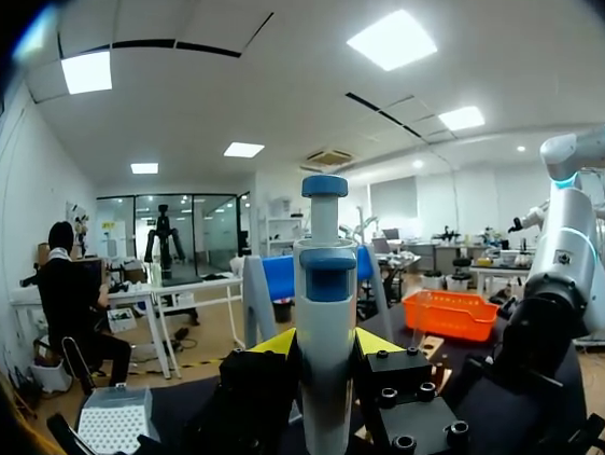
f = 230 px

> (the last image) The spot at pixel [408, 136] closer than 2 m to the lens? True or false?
False
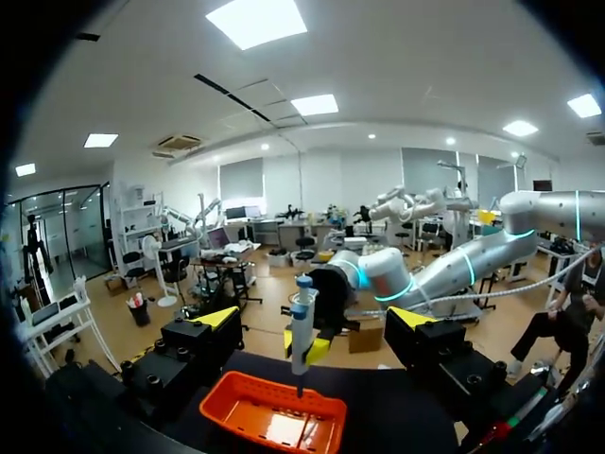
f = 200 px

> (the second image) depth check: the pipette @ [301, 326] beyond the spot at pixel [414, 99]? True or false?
False
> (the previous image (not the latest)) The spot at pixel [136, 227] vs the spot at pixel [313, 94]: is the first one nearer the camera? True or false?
False
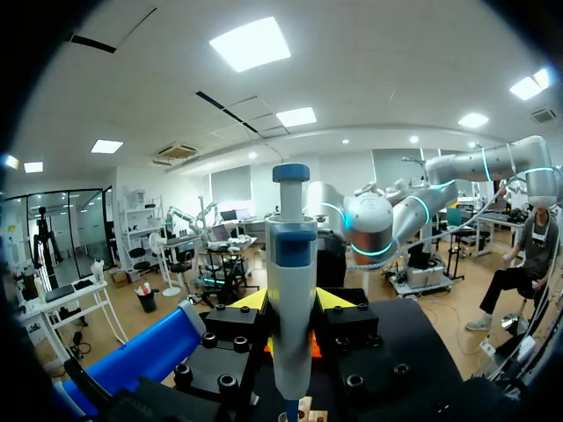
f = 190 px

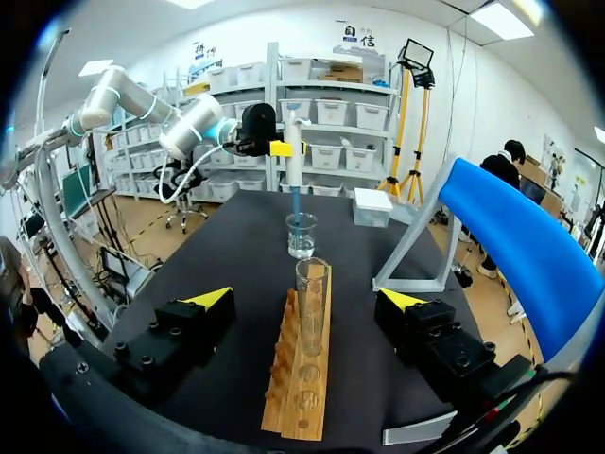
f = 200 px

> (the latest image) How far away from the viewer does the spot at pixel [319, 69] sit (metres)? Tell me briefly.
Depth: 1.68 m.
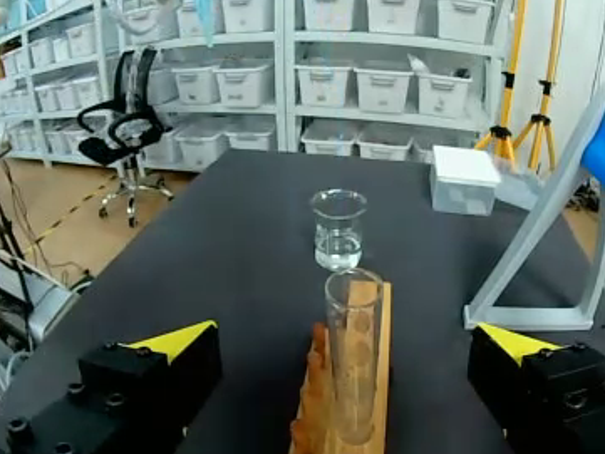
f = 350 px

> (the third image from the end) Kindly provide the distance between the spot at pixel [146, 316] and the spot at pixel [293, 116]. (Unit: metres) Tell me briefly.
Looks like 3.64 m.
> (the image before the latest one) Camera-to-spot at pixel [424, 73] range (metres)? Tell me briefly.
The spot at pixel [424, 73] sits about 1.20 m away.
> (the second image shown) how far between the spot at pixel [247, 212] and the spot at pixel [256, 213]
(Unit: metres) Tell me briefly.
Straight line: 0.28 m.
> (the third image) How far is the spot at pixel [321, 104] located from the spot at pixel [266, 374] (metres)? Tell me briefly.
I'd say 3.02 m.
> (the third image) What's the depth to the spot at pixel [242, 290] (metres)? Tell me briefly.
2.48 m, roughly.
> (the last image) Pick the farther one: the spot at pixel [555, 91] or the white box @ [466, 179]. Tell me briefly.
The farther one is the spot at pixel [555, 91].
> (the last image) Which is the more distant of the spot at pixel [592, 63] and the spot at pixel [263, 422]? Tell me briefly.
The spot at pixel [592, 63] is farther.
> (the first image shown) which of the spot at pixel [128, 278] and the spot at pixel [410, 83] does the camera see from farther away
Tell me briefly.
Looks like the spot at pixel [128, 278].
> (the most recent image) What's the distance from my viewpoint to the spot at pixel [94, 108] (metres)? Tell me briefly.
Roughly 1.84 m from the viewpoint.
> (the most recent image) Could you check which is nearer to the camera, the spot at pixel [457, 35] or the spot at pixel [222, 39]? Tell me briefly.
The spot at pixel [457, 35] is closer to the camera.
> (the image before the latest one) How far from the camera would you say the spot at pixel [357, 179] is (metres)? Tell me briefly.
Its depth is about 2.09 m.
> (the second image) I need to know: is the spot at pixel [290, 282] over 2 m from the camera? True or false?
True
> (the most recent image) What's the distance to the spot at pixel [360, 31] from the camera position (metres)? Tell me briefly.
1.65 m, roughly.
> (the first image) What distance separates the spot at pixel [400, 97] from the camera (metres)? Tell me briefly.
The camera is 2.20 m from the spot at pixel [400, 97].
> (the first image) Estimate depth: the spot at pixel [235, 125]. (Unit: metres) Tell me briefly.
Roughly 2.91 m.
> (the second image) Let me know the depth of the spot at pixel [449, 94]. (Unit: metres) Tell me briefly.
That's 1.60 m.
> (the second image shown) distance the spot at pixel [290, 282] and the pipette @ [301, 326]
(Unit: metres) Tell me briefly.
Straight line: 2.86 m.
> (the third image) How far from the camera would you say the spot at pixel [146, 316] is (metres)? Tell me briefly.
I'd estimate 1.58 m.
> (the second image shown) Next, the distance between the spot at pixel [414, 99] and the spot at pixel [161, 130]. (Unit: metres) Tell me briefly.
Just about 3.85 m.
